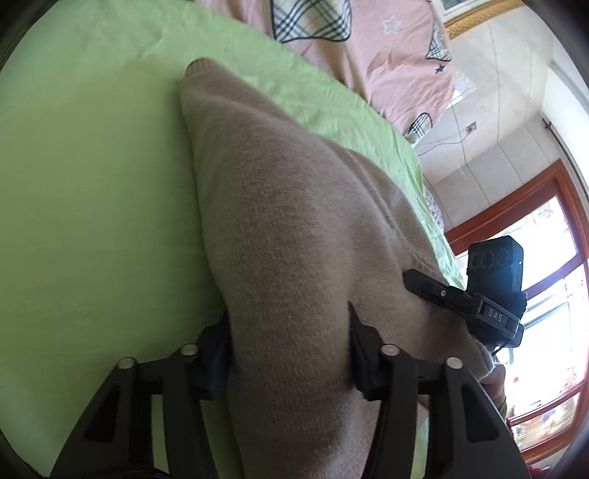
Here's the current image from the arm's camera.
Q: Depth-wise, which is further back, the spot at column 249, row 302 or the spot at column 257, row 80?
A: The spot at column 257, row 80
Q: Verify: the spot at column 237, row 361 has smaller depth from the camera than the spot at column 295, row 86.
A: Yep
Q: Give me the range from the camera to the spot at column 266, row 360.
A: Roughly 7.7cm
